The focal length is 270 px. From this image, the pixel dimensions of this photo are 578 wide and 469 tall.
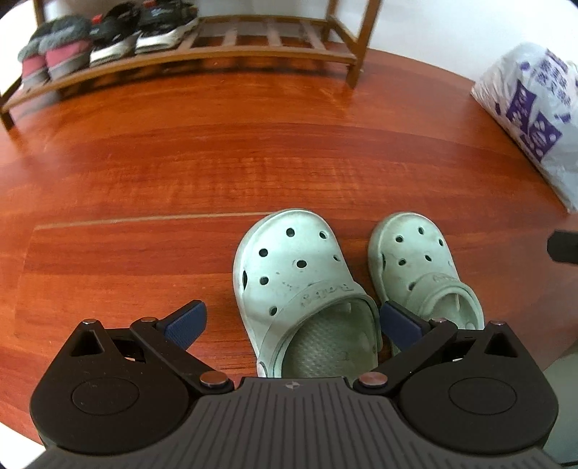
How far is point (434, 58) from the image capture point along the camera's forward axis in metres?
0.529

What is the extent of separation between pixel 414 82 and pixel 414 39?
17.9cm

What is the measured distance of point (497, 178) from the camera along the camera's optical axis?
336mm

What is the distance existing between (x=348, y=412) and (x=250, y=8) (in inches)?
24.94

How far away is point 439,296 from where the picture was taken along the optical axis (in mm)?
149

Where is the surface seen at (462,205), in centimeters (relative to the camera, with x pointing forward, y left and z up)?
(28.7, -20.6, 3.8)

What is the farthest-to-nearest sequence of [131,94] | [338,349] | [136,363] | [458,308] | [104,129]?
[131,94], [104,129], [458,308], [338,349], [136,363]

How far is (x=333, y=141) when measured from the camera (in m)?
0.303

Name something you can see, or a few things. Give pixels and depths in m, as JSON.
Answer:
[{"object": "glossy reddish-brown wooden floor", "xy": [180, 162], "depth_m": 0.257}]

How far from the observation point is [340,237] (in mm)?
238

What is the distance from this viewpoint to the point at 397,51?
51.9cm

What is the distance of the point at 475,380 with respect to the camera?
0.052 m

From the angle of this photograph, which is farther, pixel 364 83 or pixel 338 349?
pixel 364 83

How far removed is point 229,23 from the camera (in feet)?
1.264

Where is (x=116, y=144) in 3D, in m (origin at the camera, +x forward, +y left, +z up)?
(0.261, 0.216, 0.112)

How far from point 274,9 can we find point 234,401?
63.0 cm

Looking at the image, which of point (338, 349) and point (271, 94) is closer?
point (338, 349)

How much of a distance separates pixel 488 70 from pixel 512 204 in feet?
1.232
